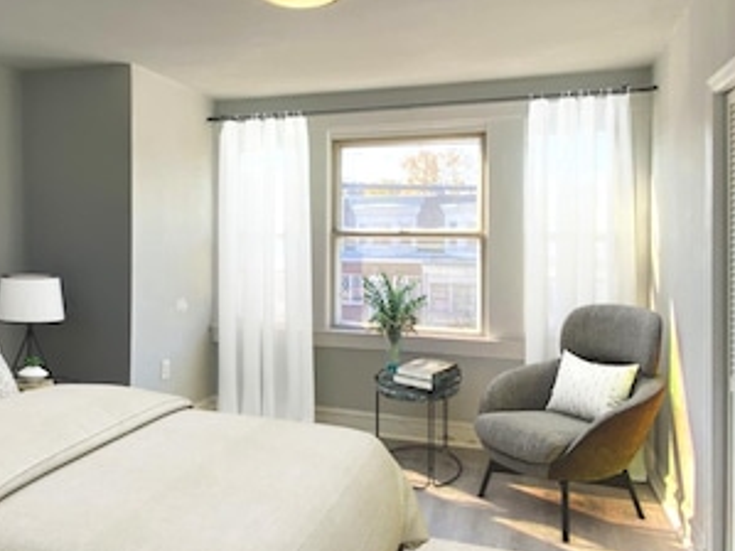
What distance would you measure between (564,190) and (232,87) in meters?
2.25

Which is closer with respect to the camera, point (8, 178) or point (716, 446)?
point (716, 446)

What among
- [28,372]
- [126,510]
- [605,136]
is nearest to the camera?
[126,510]

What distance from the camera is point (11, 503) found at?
1958mm

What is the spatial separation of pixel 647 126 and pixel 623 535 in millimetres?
2284

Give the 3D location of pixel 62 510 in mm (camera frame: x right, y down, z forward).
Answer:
(-882, 666, 1924)

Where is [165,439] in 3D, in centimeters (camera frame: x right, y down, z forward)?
(-77, 61, 256)

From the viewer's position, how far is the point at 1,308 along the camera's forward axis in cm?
365

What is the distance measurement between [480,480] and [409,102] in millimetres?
2434

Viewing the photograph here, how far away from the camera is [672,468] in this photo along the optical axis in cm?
367

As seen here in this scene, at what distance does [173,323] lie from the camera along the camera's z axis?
4.50 m

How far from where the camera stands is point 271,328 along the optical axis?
15.7 ft

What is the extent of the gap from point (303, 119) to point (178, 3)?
1951 mm

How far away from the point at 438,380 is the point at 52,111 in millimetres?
2874

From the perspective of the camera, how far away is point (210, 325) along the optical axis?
199 inches

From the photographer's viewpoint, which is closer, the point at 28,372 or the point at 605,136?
the point at 28,372

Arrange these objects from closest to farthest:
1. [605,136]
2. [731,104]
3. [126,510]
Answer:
1. [126,510]
2. [731,104]
3. [605,136]

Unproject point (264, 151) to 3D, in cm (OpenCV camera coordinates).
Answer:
(-76, -90, 478)

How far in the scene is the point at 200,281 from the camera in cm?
486

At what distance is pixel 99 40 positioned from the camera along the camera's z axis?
3366 mm

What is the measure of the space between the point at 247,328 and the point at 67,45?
2232 mm

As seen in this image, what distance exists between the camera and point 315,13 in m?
3.03

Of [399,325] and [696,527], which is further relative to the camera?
[399,325]
